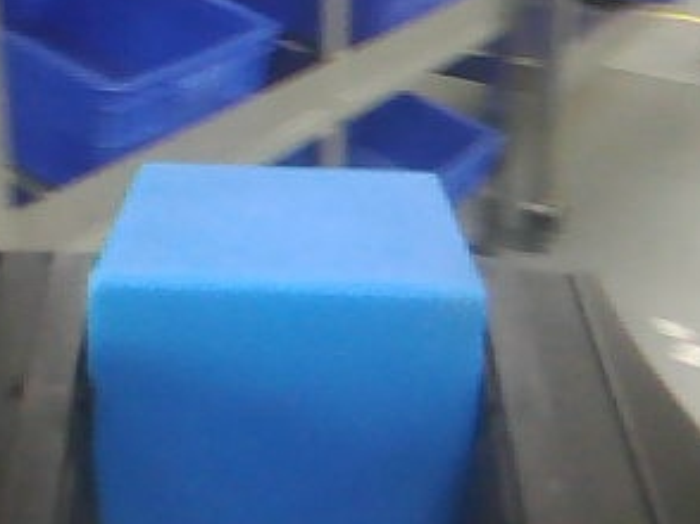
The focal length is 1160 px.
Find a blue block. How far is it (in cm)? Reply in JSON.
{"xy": [291, 398], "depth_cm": 9.9}
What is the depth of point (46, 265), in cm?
10.9
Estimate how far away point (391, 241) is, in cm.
10.5
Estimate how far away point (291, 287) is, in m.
0.096
